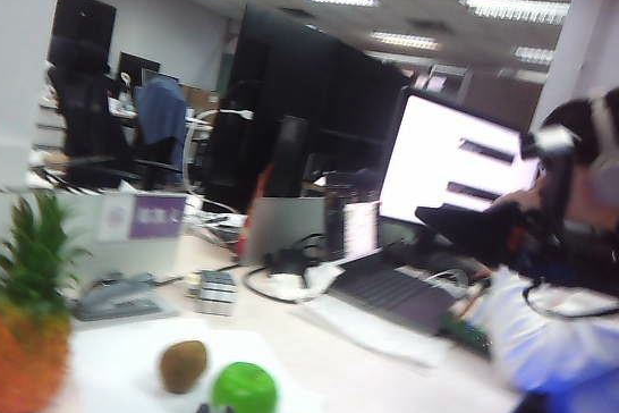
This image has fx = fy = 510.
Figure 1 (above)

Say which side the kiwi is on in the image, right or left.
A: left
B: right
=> A
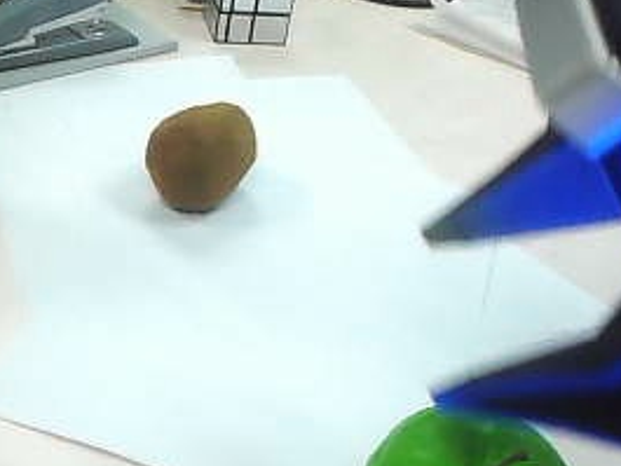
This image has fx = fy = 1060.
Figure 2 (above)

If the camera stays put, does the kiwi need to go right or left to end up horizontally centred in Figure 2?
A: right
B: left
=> A
